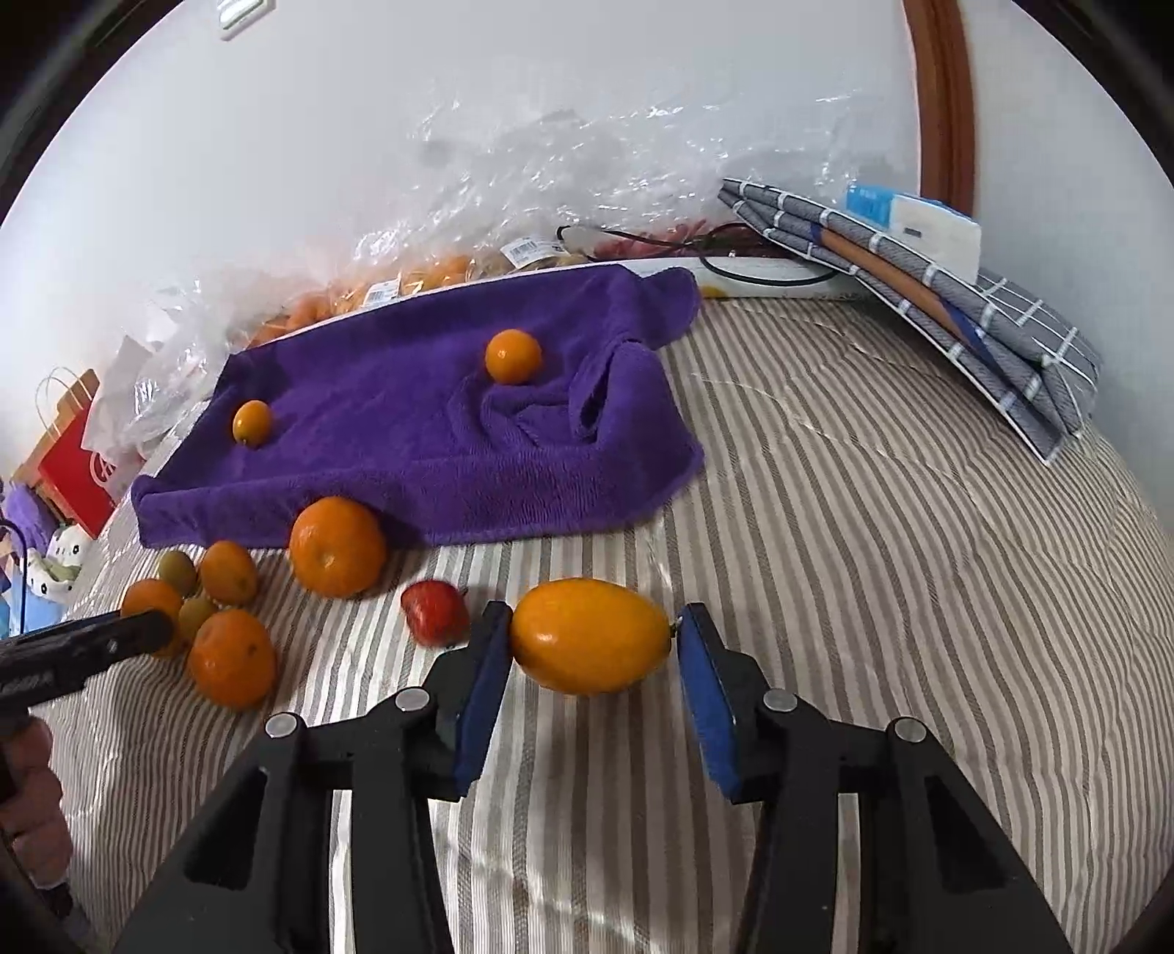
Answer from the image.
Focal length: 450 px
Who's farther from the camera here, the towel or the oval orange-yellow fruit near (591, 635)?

the towel

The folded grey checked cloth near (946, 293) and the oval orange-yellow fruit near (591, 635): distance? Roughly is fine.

10 inches

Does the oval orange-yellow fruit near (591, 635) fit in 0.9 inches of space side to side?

no

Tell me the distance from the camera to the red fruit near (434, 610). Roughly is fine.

5 inches

